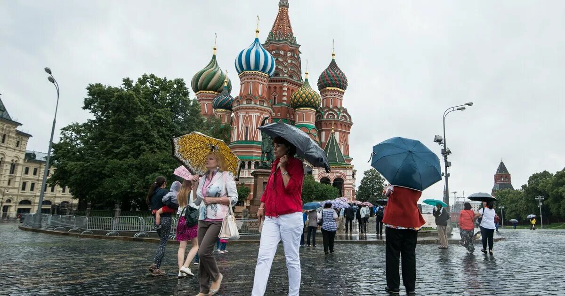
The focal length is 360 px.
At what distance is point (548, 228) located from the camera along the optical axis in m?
52.1

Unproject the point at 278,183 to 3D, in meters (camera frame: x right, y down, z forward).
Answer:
(-0.05, 0.41, 4.09)

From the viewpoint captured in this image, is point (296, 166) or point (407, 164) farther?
point (407, 164)

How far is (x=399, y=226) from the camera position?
493 centimetres

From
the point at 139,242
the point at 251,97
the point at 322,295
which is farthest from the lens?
the point at 251,97

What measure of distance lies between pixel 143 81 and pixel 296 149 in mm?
24292

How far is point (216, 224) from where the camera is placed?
4656 millimetres

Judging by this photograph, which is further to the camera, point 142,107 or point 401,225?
point 142,107

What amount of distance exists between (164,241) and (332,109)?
172ft

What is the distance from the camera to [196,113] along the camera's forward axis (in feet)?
88.8

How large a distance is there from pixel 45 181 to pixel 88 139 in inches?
146

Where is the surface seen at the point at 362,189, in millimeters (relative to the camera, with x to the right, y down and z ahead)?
(15128, 7852, 67562)

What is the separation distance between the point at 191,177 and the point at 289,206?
1.96 meters

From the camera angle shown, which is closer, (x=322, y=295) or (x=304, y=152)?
(x=304, y=152)

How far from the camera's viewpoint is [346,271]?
265 inches

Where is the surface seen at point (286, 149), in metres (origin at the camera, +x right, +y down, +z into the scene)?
(0.05, 0.01, 4.16)

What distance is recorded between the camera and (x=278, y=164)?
4176 mm

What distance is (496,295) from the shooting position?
16.1 feet

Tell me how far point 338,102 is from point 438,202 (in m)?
47.5

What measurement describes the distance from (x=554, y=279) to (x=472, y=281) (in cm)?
155

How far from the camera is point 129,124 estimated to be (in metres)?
22.8

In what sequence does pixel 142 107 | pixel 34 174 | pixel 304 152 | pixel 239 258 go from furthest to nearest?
pixel 34 174, pixel 142 107, pixel 239 258, pixel 304 152

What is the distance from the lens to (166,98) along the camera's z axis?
995 inches
